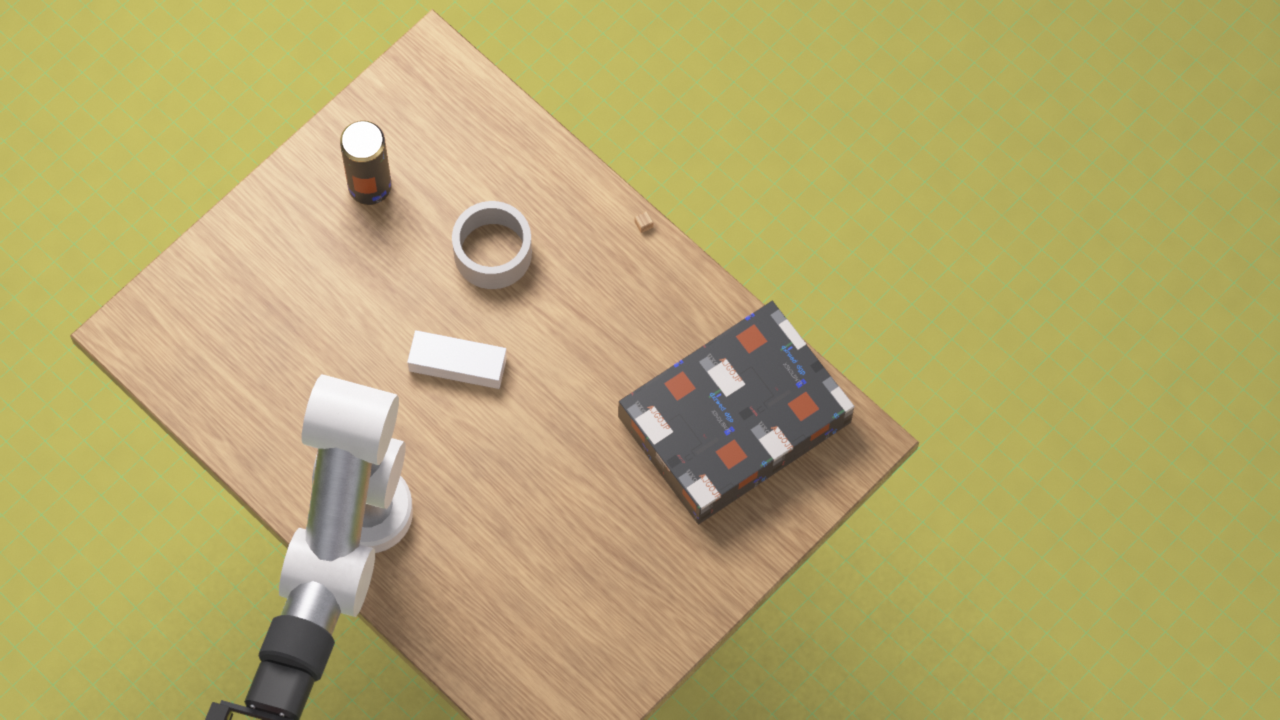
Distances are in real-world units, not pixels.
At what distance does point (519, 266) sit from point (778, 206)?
3.437ft

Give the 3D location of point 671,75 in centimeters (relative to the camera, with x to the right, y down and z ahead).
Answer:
(4.7, -42.6, 500.6)

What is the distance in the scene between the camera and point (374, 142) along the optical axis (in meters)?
3.90

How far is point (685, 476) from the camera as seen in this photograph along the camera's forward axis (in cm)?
383.5

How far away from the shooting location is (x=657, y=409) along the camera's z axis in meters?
3.86

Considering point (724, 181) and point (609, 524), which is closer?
point (609, 524)

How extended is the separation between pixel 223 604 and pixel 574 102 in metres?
0.92

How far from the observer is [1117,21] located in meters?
5.04

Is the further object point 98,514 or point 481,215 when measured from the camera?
point 98,514

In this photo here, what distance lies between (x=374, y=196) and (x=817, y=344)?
1.05 m

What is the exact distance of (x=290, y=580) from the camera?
3.61 meters

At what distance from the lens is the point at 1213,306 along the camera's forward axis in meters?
4.88

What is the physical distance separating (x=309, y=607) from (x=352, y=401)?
23.0cm

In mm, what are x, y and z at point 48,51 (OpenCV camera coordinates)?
(-887, -463, 5012)

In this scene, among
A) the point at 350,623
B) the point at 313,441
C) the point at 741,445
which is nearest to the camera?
the point at 313,441

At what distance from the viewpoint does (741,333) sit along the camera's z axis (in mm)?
3899

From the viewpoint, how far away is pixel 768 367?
3.88 meters
